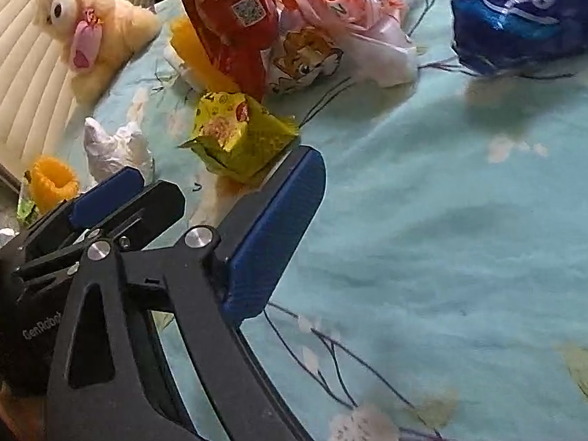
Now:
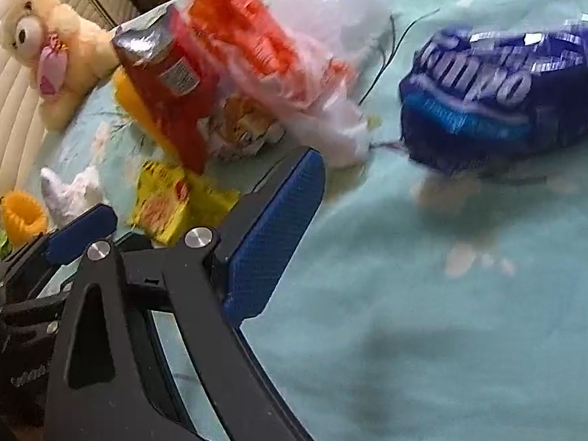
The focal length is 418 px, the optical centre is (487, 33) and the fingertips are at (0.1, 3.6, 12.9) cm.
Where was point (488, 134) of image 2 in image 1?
[525, 33]
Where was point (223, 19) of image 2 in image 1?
out of view
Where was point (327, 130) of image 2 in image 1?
[385, 49]
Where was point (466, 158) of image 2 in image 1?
[506, 55]
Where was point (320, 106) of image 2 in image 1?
[378, 30]
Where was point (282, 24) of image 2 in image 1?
out of view
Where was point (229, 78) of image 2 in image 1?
[292, 12]
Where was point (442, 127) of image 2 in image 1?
[488, 24]
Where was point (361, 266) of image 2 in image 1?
[411, 163]
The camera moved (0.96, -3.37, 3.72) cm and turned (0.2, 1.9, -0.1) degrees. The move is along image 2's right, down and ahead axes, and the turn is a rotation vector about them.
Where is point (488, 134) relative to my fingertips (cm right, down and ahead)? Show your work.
Match in image 1: (525, 33)
Lens distortion: small
With the camera's turn undone = (525, 33) rotated by (-0.2, -1.9, 0.1) degrees = (511, 35)
Parallax in y = 35 - 134 = -99 px
Pixels from centre = 35 - 33 = 2 px
Depth = (focal length * move down - pixels from centre * move ahead) / parallax = (418 * (-3.37) - 2 * 3.72) / (-99) = (-1408.66 - 7.44) / (-99) = -1416.1 / (-99) = 14.3 cm
Right of the camera = (x - centre x) * depth / focal length = (488 - 487) * 14.3 / 418 = 0.0 cm
Down from the camera = (y - centre y) * depth / focal length = (134 - 33) * 14.3 / 418 = 3.5 cm
From the fingertips = (right, down, depth) - fingertips = (0.0, 3.5, 14.3) - (0.1, 3.6, 12.9) = (-0.1, -0.1, 1.4) cm
Between the fingers? maybe
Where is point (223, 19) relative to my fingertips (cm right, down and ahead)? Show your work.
Match in image 1: out of view, so can't triangulate
Depth ≈ 16.7 cm
Right of the camera ≈ -12.3 cm
Down from the camera ≈ -0.7 cm
From the fingertips = (right, down, depth) - fingertips = (-12.3, -0.7, 16.7) - (0.1, 3.6, 12.9) = (-12.4, -4.3, 3.8) cm
Between the fingers? no
